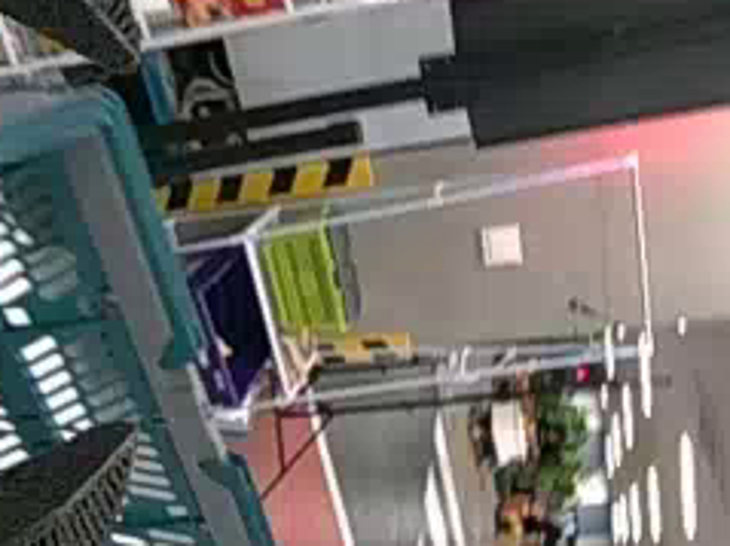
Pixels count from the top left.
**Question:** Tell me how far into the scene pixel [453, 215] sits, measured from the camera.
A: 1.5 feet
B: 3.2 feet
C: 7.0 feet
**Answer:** C: 7.0 feet

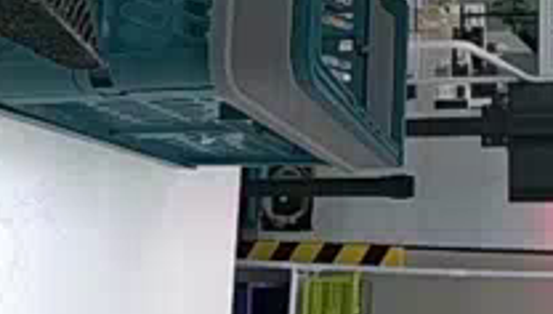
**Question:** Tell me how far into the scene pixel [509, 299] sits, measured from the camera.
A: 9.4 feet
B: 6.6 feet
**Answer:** B: 6.6 feet

